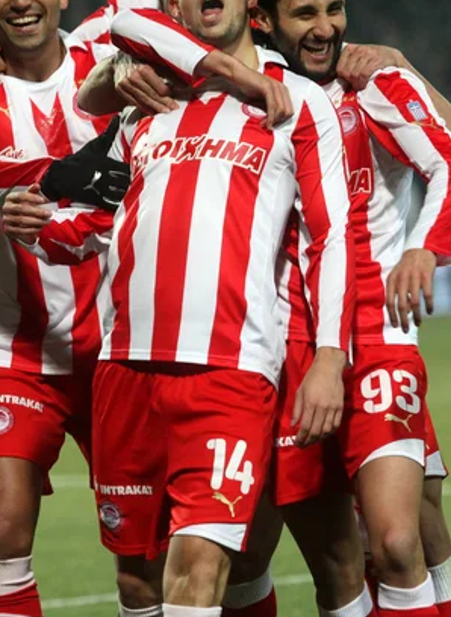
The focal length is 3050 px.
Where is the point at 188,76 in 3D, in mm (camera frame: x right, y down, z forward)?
(-87, -547, 7178)

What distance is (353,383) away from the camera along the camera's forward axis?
7502 mm

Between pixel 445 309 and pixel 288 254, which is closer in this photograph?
pixel 288 254

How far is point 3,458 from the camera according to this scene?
8185 millimetres

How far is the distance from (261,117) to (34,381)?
153 centimetres

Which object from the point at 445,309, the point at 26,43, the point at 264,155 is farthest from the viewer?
the point at 445,309

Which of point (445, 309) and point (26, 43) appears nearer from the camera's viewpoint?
point (26, 43)

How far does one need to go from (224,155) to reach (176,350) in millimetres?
478

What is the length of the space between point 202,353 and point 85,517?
936 cm

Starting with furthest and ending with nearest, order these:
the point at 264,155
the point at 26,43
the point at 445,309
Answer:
1. the point at 445,309
2. the point at 26,43
3. the point at 264,155

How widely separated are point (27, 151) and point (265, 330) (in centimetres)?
176

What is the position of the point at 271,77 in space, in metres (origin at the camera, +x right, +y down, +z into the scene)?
(0.11, -0.55, 7.28)

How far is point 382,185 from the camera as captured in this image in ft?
25.8

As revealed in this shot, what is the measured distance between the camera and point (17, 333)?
8556 millimetres

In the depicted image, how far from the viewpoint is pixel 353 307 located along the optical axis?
23.6 ft

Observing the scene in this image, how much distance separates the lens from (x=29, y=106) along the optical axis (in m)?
8.70

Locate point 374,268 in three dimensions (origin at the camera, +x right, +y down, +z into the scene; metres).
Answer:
(0.38, -0.10, 7.68)

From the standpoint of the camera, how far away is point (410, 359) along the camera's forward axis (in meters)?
7.59

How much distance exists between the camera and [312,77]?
25.9 ft

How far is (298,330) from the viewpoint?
7.50 m

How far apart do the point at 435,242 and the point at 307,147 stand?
1.33 ft

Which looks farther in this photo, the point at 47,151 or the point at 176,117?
the point at 47,151

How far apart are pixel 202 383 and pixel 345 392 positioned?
630 mm
